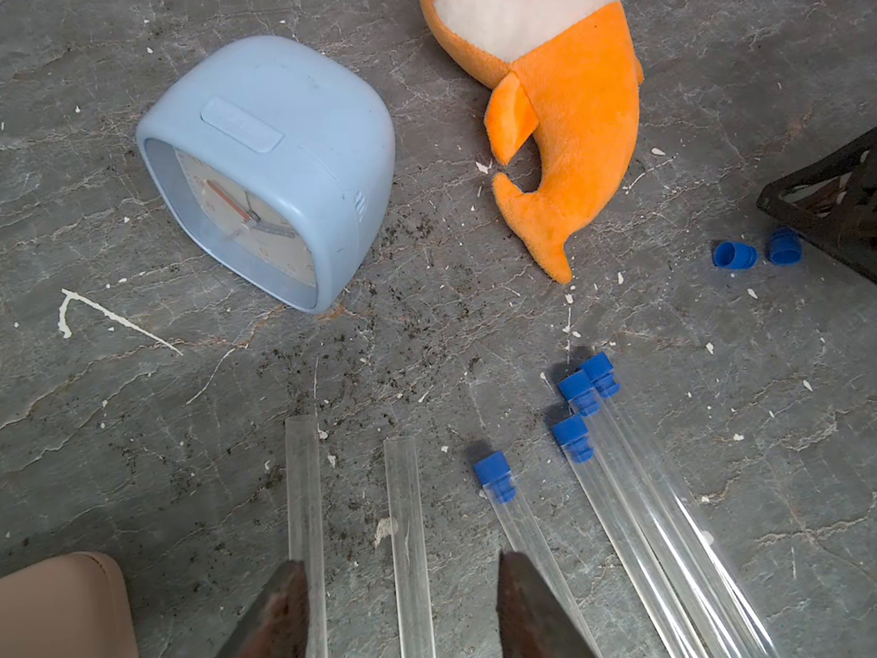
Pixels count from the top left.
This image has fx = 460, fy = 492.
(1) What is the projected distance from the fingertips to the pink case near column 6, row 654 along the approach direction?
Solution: about 0.033 metres
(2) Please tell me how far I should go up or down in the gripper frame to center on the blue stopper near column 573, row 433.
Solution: 0.059 metres down
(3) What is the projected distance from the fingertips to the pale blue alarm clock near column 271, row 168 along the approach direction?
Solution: about 0.106 metres
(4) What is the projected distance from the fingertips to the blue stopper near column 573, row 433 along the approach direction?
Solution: about 0.118 metres
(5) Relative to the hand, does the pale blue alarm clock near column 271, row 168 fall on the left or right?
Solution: left
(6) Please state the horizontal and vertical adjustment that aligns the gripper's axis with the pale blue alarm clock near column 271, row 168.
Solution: 0.046 metres to the left, 0.061 metres up
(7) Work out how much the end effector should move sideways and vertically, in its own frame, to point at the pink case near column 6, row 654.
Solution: 0.138 metres to the left, 0.080 metres down
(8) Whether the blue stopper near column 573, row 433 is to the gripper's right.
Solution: yes
